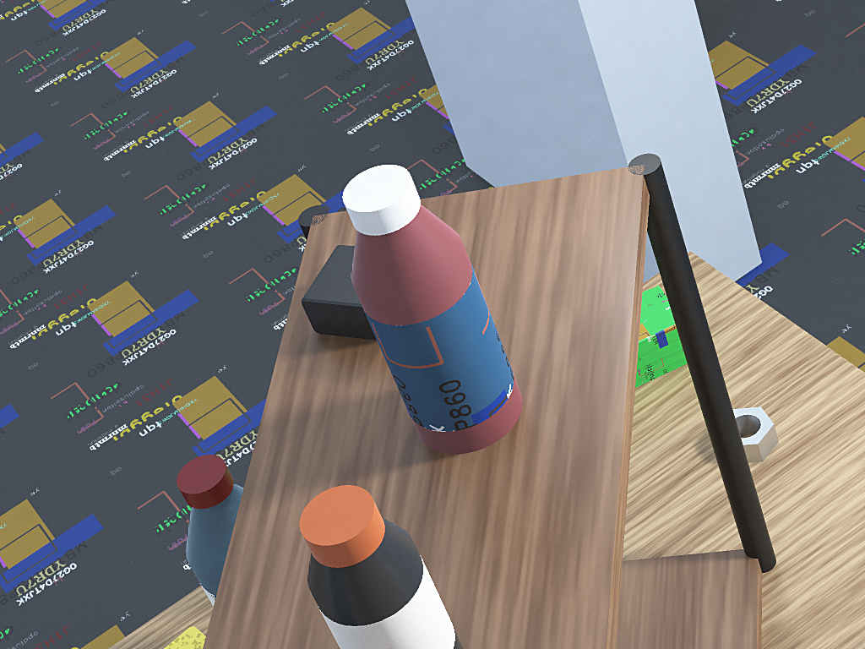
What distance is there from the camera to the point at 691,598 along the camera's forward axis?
1.206 meters

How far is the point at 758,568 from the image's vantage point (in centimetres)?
120.9

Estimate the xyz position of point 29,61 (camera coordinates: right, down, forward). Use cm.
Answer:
(-72.0, -47.1, 363.5)

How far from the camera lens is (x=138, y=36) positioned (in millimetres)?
3583

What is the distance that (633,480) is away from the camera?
1308 millimetres

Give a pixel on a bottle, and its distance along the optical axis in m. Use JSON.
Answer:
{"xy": [429, 315], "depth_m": 0.860}

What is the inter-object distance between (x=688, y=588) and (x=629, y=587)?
0.037m

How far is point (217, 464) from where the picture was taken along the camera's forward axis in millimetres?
1161

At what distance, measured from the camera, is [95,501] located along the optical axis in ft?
8.927

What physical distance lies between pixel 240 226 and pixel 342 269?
6.890 ft

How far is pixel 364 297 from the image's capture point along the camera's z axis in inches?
33.95

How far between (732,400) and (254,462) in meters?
0.474

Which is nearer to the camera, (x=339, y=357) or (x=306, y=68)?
(x=339, y=357)

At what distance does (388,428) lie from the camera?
0.941m

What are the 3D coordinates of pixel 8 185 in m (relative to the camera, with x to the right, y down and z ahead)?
(-0.701, -0.230, 3.357)

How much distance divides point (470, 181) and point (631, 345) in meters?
2.064

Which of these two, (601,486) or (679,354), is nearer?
(601,486)

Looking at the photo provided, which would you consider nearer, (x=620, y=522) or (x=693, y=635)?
(x=620, y=522)
